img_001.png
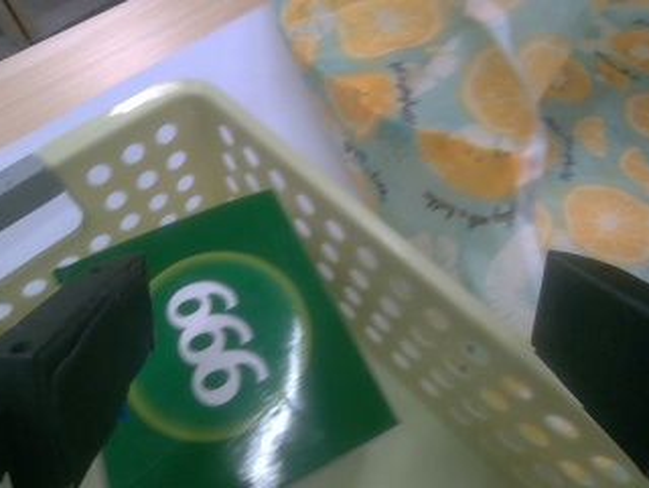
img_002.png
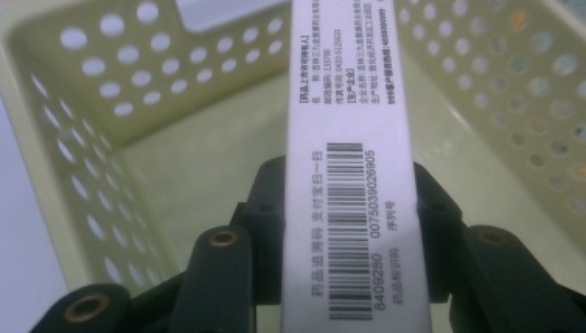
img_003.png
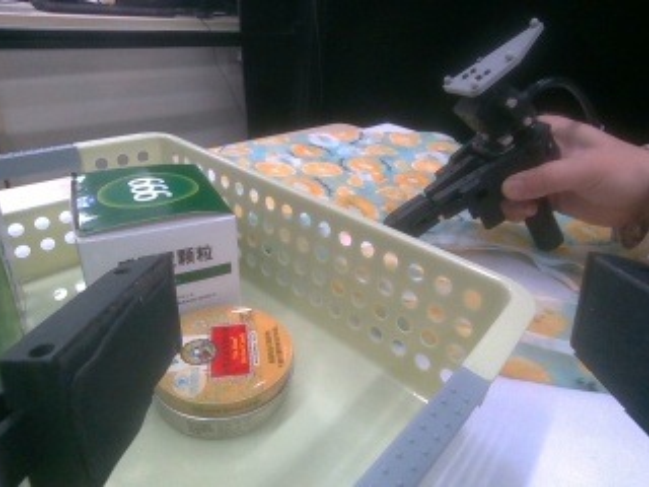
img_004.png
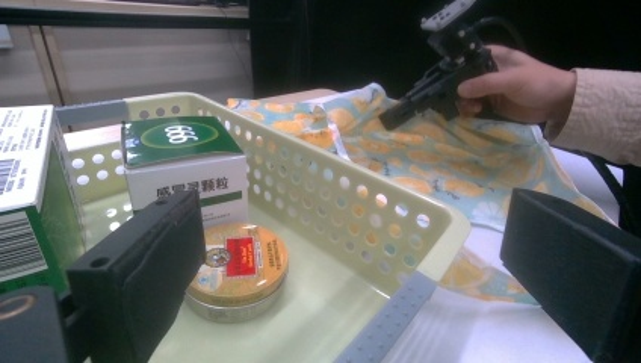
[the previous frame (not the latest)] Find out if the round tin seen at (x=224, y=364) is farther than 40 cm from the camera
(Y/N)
N
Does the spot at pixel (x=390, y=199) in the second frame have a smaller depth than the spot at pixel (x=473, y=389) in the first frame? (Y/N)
Y
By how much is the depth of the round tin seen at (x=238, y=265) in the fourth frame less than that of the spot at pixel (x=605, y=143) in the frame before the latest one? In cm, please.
9 cm
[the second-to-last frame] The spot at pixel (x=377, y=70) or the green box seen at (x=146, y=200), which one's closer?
the green box seen at (x=146, y=200)
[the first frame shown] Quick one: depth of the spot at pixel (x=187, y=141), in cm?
about 18 cm
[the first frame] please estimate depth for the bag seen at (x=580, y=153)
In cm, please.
about 27 cm
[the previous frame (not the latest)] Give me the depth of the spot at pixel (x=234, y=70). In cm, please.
about 189 cm
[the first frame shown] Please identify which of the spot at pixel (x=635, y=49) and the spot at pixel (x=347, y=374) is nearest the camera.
the spot at pixel (x=347, y=374)
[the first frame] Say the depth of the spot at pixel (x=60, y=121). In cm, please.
about 27 cm
